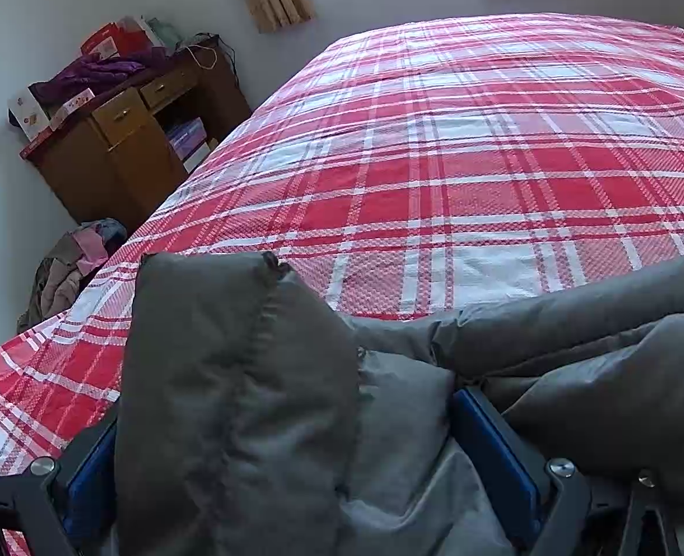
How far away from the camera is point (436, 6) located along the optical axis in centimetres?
141.1

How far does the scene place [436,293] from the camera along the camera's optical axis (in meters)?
0.162

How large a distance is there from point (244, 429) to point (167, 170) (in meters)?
1.569

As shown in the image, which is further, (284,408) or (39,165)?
(39,165)

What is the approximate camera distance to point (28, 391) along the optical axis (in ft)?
0.631

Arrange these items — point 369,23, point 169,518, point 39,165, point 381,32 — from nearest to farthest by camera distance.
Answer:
point 169,518
point 381,32
point 39,165
point 369,23

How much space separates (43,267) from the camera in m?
1.147

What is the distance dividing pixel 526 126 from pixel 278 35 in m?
1.953

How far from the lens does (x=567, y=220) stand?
0.545 ft

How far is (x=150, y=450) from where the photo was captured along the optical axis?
6.6 cm

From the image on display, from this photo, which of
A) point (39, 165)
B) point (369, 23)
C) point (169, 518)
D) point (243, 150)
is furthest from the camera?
point (369, 23)

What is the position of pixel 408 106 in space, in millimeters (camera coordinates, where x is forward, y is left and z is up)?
(335, -72, 174)

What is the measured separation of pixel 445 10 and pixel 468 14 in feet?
0.396

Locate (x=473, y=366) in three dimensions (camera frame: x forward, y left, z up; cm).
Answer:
(11.4, -4.5, -3.0)

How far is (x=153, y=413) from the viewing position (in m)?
0.069

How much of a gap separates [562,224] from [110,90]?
5.006 ft

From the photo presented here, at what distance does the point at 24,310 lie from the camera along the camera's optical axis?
3.749 feet

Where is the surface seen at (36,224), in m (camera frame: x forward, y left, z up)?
(1.210, 1.411, 0.268)

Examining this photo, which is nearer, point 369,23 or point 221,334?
point 221,334

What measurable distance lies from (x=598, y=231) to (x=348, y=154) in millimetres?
201

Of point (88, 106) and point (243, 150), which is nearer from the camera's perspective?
point (243, 150)

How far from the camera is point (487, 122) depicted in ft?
0.876

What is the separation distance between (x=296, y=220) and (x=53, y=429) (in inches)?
8.57
